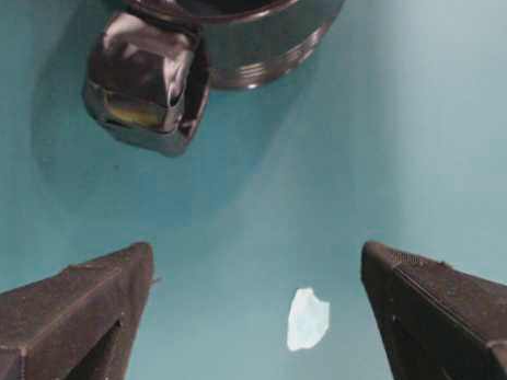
Quick one: depth of the small pale scrap @ (308, 319)?
Answer: 20.3 centimeters.
I'm curious how wide the small pale scrap @ (308, 319) is.
Answer: 1.2 centimeters.
The small pale scrap @ (308, 319) — how long is it?
Answer: 1.8 centimeters.
